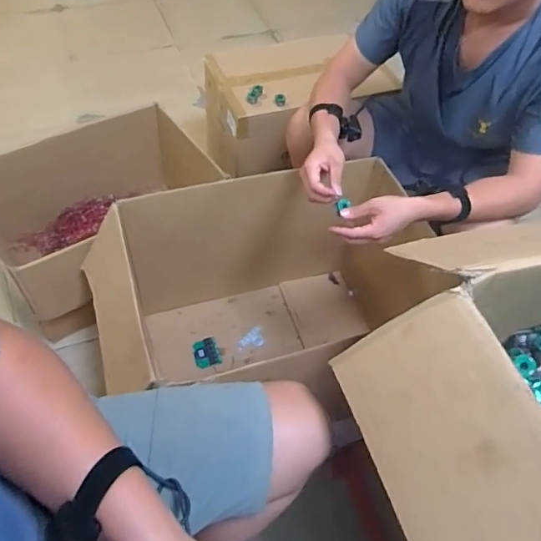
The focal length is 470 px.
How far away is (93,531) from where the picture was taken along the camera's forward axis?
1.159ft

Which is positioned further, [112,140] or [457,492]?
[112,140]

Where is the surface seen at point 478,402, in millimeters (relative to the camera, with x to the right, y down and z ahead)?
(206, 131, 479)

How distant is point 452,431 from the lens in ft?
1.586

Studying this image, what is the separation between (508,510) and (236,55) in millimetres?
1589

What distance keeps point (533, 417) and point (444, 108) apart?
824 millimetres

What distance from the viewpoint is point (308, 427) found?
1.998ft

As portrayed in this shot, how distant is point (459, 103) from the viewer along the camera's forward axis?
3.428ft

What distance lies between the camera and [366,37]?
1.057 m

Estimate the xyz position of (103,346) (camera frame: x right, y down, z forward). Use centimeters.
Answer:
(-42.5, 19.2, 119.0)

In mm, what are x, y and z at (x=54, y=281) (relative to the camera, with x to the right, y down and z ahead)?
(-532, 27, 1147)

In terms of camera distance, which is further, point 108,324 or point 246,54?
point 246,54

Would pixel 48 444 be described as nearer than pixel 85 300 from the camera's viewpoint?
Yes

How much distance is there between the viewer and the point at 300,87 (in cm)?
154.3

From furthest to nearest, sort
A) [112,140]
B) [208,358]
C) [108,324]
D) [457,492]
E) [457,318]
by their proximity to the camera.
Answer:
[112,140]
[208,358]
[108,324]
[457,318]
[457,492]

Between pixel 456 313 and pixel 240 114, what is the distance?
107.0cm

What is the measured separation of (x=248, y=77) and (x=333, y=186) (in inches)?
31.83

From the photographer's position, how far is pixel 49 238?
1.557 metres

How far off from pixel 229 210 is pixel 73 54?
1809 millimetres

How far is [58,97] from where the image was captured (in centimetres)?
219.0

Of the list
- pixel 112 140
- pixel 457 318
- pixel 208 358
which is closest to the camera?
pixel 457 318

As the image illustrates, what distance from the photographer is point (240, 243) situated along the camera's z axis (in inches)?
53.59

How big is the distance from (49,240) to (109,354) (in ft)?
1.898
